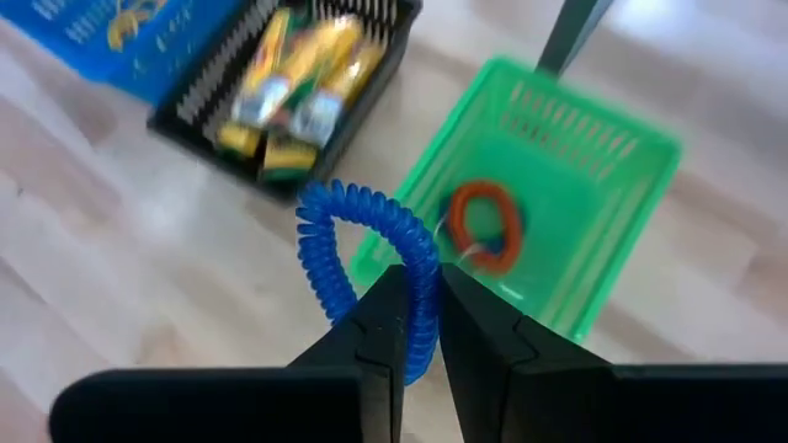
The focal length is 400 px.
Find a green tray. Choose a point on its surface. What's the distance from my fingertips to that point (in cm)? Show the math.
Where the fingertips would meet: pixel (430, 288), depth: about 10.9 cm
Green tray: pixel (584, 164), depth: about 25.2 cm
Ahead = object depth - fingertip depth = 25.2 - 10.9 = 14.3 cm
Right of the fingertips: about 11.1 cm
Down from the fingertips: about -5.3 cm
Total distance = sqrt(ahead^2 + right^2 + down^2) = sqrt(14.3^2 + 11.1^2 + (-5.3)^2) = 18.9 cm
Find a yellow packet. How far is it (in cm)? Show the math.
Location: (318, 111)
Edges: (303, 138), (364, 45)
Size in pixels = sqrt((364 - 303)^2 + (138 - 45)^2) = 111 px
True size: about 7.3 cm
Distance from the camera = focal length * true size / size in pixels = 400 * 7.3 / 111 = 26.3 cm
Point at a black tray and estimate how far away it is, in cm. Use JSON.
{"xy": [192, 111], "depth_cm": 25.7}
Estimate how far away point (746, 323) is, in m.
0.230
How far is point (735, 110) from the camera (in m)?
0.264
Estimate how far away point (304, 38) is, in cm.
25.7
